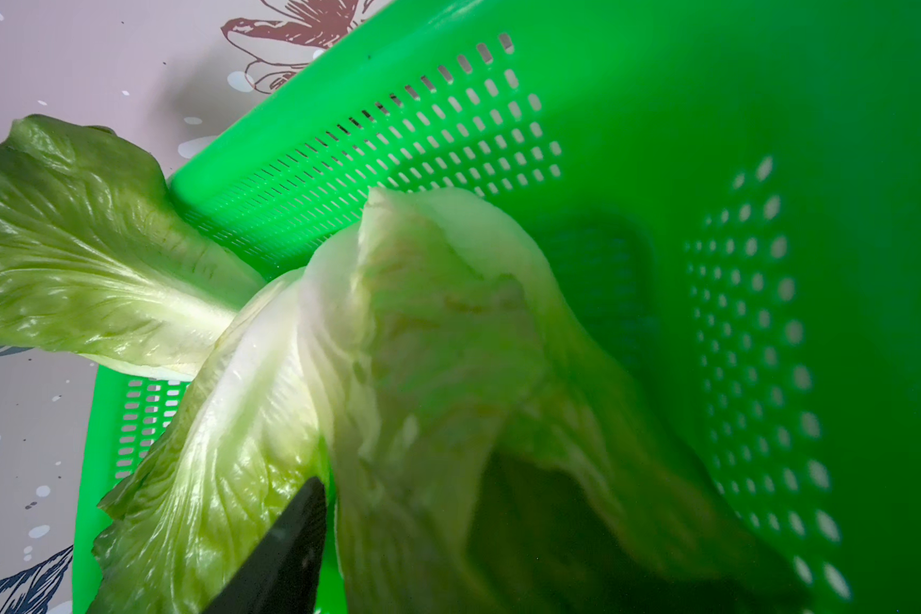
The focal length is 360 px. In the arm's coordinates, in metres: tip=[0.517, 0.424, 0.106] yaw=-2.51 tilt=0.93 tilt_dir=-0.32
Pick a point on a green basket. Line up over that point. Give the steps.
Green basket: at (611, 82)
Going straight down, the gripper lands at: (418, 495)
Offset right in the image ~ 0.055 m
Offset up in the image ~ 0.109 m
Image right, in the arm's axes = (cos(yaw), sin(yaw)) = (cos(-2.51), sin(-2.51)) = (-0.807, -0.590)
Image up, in the arm's axes = (-sin(yaw), cos(yaw)) = (0.590, -0.807)
Move = offset right * image right + offset up * image up = 0.055 * (-0.807, -0.590) + 0.109 * (0.590, -0.807) = (0.020, -0.120) m
Goal = tip + move = (0.517, 0.424) + (0.020, -0.120) = (0.537, 0.304) m
Length of the move = sqrt(0.020**2 + (-0.120)**2) = 0.122 m
Lined up before the move (within 0.02 m)? 0.122 >= 0.02, so no
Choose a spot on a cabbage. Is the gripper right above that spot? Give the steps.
Cabbage: at (53, 255)
Going straight down, the gripper lands at: (418, 495)
Offset right in the image ~ -0.180 m
Offset up in the image ~ 0.083 m
Image right, in the arm's axes = (cos(yaw), sin(yaw)) = (cos(-2.51), sin(-2.51)) = (-0.807, -0.590)
Image up, in the arm's axes = (-sin(yaw), cos(yaw)) = (0.590, -0.807)
Move = offset right * image right + offset up * image up = -0.180 * (-0.807, -0.590) + 0.083 * (0.590, -0.807) = (0.194, 0.039) m
Goal = tip + move = (0.517, 0.424) + (0.194, 0.039) = (0.711, 0.463) m
Length of the move = sqrt(0.194**2 + 0.039**2) = 0.198 m
Lined up (within 0.02 m)? 0.198 >= 0.02, so no
